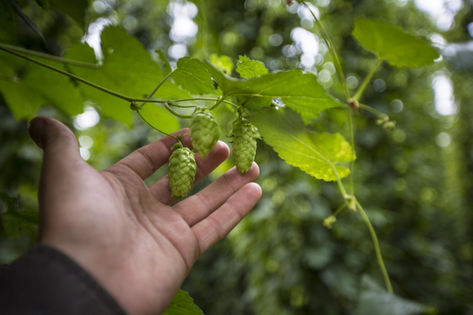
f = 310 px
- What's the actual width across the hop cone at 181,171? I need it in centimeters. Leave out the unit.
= 1.9
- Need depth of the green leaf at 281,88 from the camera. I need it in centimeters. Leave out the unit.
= 19.8
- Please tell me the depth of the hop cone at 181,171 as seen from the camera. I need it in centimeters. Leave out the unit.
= 21.2
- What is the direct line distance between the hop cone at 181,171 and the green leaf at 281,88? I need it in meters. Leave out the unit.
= 0.087
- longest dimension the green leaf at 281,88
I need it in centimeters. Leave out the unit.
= 8.7
